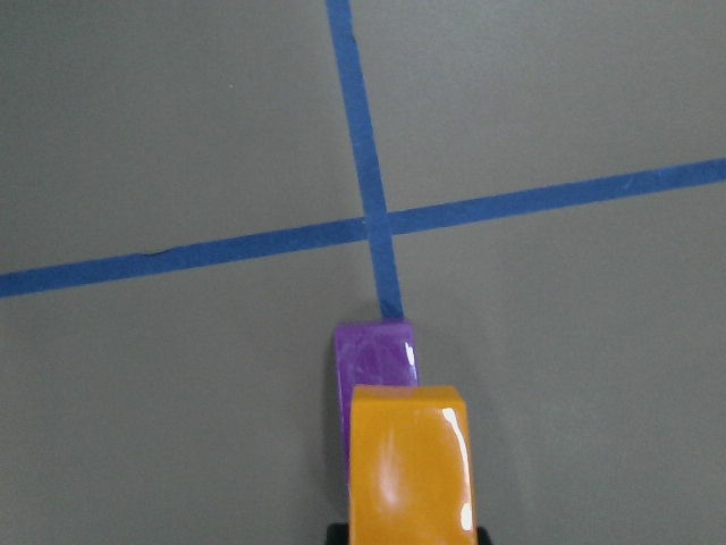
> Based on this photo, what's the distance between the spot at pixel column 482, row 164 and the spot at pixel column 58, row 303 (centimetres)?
19.1
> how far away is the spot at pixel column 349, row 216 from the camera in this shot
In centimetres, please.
22.4
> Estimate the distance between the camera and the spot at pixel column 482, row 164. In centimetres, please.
22.5
